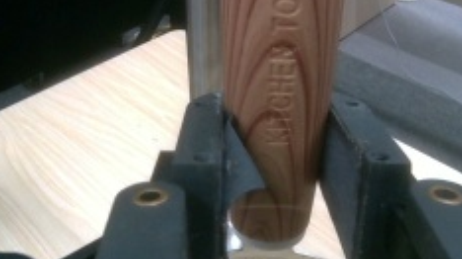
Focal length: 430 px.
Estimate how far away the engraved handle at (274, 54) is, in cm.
9.0
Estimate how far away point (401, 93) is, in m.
1.773
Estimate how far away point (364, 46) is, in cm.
205.4
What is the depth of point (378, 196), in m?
0.076
